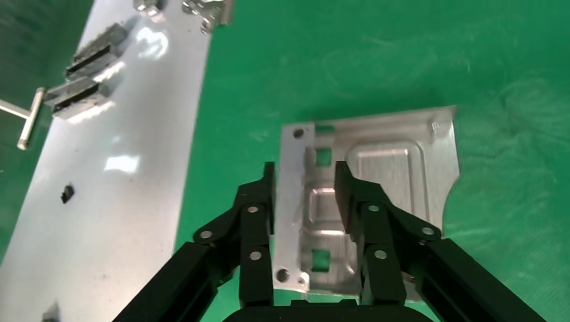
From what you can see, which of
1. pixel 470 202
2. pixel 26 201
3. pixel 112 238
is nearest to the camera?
pixel 470 202

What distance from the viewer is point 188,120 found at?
1.388 ft

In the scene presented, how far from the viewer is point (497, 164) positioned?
0.168m

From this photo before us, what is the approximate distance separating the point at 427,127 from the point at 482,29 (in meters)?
0.082

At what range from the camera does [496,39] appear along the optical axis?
193mm

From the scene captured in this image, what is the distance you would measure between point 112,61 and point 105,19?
14.2 centimetres

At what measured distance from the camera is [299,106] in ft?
0.760

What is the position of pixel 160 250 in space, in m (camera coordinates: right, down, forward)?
(-0.157, 0.108, 0.365)

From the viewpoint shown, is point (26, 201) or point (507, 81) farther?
point (26, 201)

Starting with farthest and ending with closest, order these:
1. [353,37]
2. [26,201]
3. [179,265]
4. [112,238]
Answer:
[26,201] → [112,238] → [353,37] → [179,265]

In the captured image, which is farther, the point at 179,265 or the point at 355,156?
the point at 355,156

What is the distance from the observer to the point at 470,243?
16.1cm

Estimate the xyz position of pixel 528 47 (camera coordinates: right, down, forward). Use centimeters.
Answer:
(15.4, -7.5, 18.4)

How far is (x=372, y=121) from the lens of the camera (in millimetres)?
203

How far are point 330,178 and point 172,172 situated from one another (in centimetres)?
27.4

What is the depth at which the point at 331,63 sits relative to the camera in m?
0.235

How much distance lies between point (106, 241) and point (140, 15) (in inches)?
17.27

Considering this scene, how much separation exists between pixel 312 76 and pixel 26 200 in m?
0.573

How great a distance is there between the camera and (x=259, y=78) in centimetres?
25.7

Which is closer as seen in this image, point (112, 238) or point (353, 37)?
point (353, 37)

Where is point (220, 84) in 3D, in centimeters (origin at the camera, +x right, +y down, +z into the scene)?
(-6.0, -7.4, 27.1)

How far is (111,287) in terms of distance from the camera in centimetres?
37.7

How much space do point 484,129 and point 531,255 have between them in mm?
74
